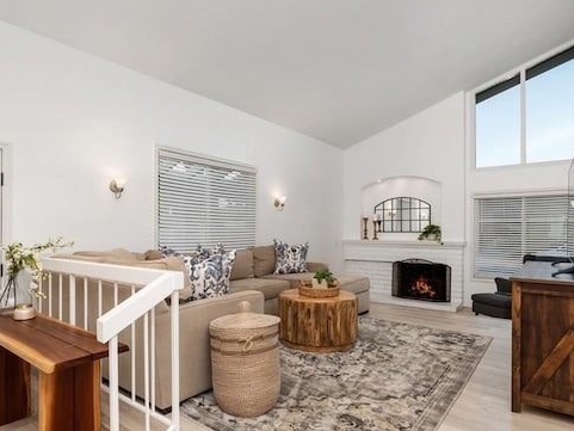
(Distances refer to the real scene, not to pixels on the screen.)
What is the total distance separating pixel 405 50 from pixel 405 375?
147 inches

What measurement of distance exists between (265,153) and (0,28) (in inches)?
139

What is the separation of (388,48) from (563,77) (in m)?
3.14

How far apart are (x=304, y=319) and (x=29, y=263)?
7.83ft

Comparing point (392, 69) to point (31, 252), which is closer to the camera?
point (31, 252)

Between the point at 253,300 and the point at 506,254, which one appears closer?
the point at 253,300

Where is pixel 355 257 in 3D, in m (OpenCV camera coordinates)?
(1.30, 0.82, 7.28)

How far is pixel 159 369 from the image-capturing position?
7.71ft

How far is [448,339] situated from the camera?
4226 millimetres

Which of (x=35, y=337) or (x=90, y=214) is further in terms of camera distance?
(x=90, y=214)

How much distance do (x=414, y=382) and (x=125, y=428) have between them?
2.14m

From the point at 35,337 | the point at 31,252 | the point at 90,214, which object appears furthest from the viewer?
the point at 90,214

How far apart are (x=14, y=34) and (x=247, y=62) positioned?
221 centimetres

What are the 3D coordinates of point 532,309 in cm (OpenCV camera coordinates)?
(159, 62, 250)

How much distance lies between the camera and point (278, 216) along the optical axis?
603 cm

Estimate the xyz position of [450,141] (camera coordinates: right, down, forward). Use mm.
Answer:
(2730, -1232, 6499)

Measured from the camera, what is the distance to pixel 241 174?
17.9ft

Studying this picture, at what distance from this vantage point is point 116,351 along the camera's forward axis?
1.52 meters

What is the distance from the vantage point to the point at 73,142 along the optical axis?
340 cm

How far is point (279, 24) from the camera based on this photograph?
376 cm

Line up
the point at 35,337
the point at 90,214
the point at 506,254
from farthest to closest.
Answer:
the point at 506,254, the point at 90,214, the point at 35,337

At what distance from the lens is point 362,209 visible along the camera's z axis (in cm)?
741

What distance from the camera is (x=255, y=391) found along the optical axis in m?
2.35
